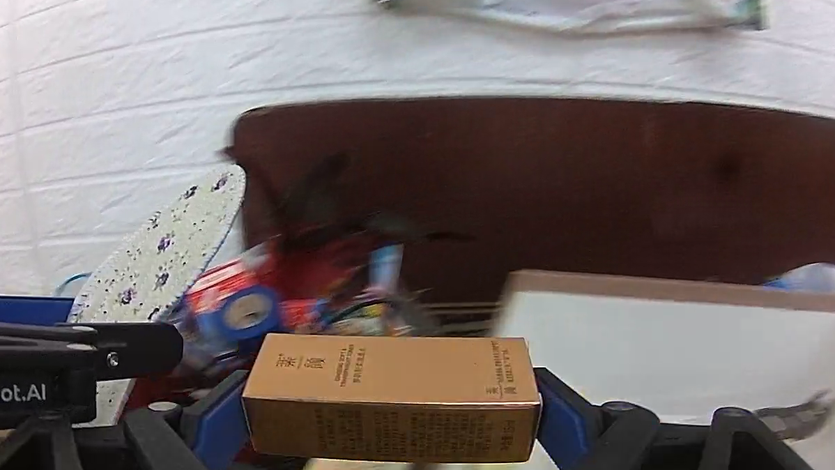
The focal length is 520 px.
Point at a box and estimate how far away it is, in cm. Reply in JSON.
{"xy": [320, 395], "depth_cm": 11.9}
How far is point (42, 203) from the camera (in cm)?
58.1
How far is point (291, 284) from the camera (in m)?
0.435
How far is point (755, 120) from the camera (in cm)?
47.9
